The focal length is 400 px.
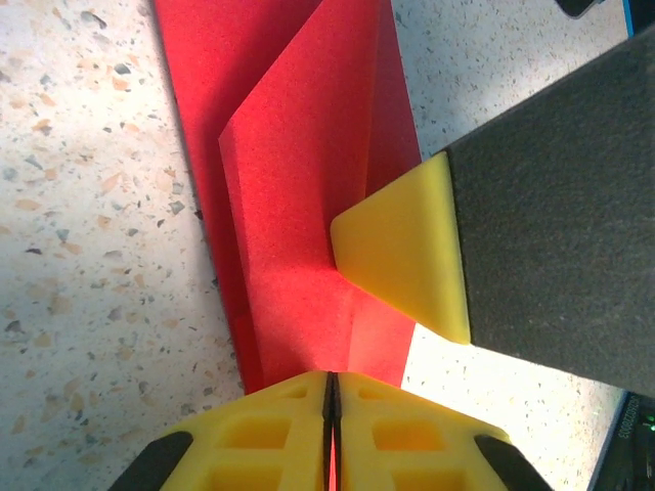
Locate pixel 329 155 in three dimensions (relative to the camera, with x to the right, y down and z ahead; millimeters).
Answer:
(0, -23, 105)

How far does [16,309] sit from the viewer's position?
7.2 centimetres

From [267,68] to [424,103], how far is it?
78 mm

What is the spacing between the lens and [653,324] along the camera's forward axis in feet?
0.202

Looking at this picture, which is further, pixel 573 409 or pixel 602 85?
pixel 573 409

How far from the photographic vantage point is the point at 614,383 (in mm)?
65

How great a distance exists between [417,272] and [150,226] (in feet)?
0.192

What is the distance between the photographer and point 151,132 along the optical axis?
90mm

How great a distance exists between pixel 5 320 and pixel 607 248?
103mm

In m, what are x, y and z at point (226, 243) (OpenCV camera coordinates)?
(-0.024, 0.000, 0.097)

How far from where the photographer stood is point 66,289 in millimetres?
77

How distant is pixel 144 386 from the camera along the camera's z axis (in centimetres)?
8.6

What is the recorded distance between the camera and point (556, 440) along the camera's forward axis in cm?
22.5

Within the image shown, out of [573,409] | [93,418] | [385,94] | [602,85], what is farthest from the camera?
[573,409]

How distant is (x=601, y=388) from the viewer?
282 millimetres

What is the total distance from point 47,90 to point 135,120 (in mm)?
16

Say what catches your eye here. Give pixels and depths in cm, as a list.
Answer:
- folded red paper (308,205): 10.1 cm

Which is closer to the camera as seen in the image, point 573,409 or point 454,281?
point 454,281
